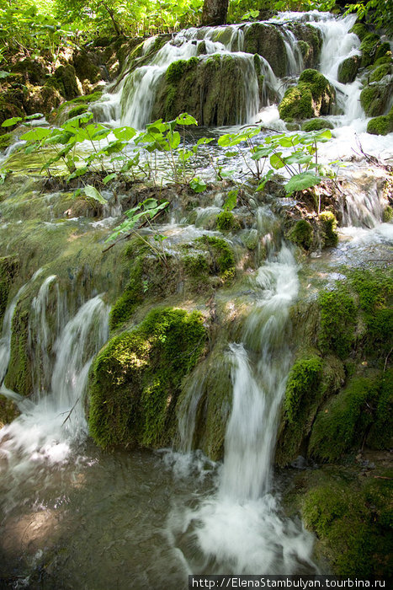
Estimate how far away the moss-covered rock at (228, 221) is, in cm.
409.8
